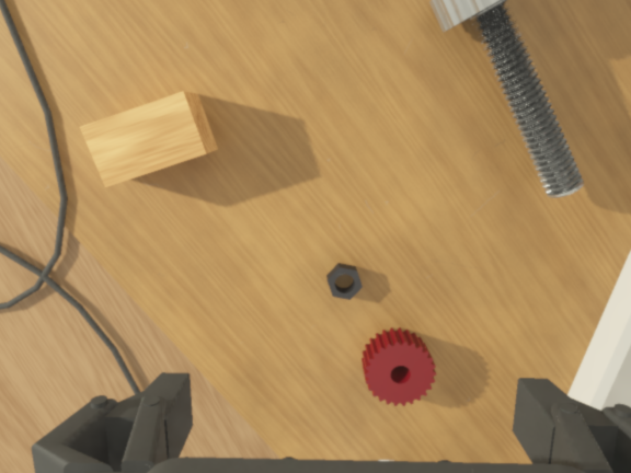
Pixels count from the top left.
Relative to the camera, the block at (149, 137) sits at a depth of 25.4 cm.
The distance between the lens and the bolt at (513, 70) is 25.0 cm.
The vector from the bolt at (513, 70) to the nut at (347, 290) has a length of 15.3 cm.
